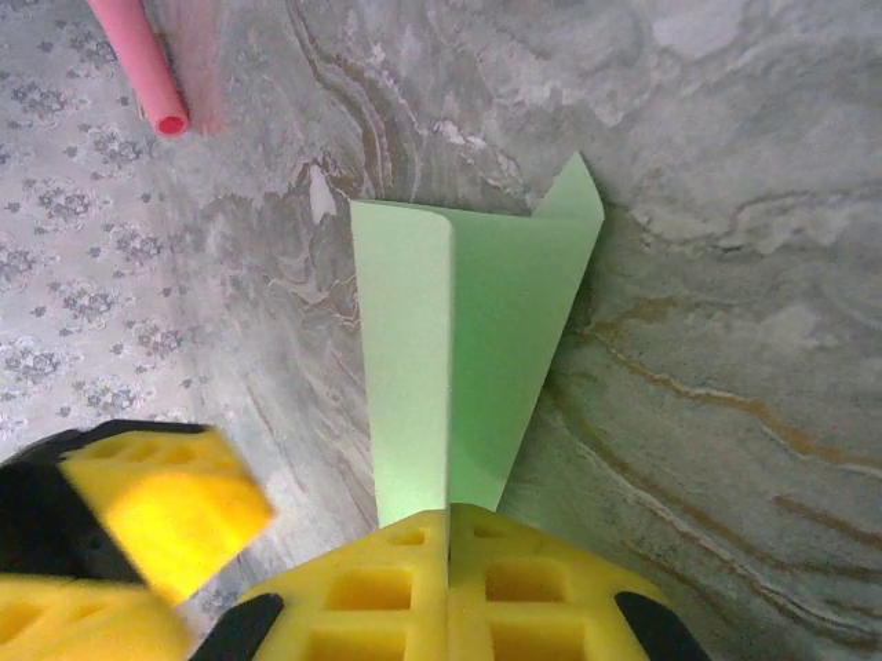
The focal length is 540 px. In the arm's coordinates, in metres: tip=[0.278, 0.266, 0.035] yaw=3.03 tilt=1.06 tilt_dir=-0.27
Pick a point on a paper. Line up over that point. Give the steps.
Paper: pixel (466, 292)
Going straight down, the gripper lands at: (535, 500)
Error right in the picture ≈ -0.009 m
Error up in the picture ≈ 0.040 m
Picture right, in the arm's axes = (cos(yaw), sin(yaw)) = (cos(3.03), sin(3.03)) = (-0.994, 0.111)
Picture up, in the arm's axes = (-sin(yaw), cos(yaw)) = (-0.111, -0.994)
Move = error right × picture right + error up × picture up = -0.009 × (-0.994, 0.111) + 0.040 × (-0.111, -0.994) = (0.005, -0.041) m
Goal = tip + move = (0.278, 0.266) + (0.005, -0.041) = (0.283, 0.225) m
Length of the move = √(0.005² + (-0.041)²) = 0.041 m
Already lined up (within 0.02 m)? 0.041 ≥ 0.02, so no
